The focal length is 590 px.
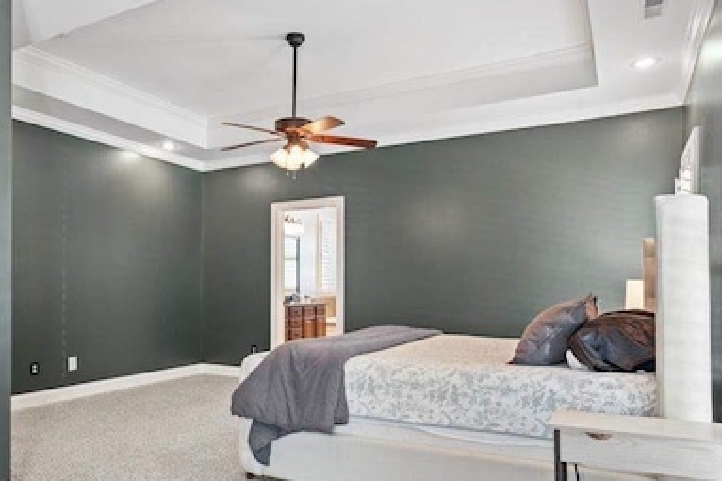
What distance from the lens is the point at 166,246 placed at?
6606 millimetres

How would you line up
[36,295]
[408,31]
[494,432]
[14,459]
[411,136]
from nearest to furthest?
1. [494,432]
2. [14,459]
3. [408,31]
4. [36,295]
5. [411,136]

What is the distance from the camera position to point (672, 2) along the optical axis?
11.3ft

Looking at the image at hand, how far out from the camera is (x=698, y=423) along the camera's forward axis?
215cm

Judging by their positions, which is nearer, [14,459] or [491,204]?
[14,459]

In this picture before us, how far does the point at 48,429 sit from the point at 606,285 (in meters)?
4.63

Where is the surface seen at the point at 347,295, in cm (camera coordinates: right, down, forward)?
(-15, 60, 636)

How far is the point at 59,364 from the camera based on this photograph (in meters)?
5.24

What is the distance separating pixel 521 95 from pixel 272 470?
3592mm

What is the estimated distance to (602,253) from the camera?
17.2ft

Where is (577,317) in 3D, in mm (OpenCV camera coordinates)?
(1053, 387, 2971)

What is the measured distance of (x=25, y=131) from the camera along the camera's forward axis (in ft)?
16.7

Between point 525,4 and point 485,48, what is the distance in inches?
28.4

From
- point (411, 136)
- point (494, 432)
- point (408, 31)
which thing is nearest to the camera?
point (494, 432)

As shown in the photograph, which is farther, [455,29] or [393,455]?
[455,29]

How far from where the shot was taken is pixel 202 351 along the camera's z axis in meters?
7.01

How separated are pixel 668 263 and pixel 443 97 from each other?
3330 millimetres

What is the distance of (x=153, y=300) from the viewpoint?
6.35 meters

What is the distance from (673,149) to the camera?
16.6 ft

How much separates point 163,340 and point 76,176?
6.57 ft

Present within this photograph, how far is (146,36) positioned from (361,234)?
2.94 m

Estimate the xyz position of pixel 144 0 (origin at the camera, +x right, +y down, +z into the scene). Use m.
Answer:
(-1.18, -1.28, 3.26)

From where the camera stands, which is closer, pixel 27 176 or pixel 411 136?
pixel 27 176
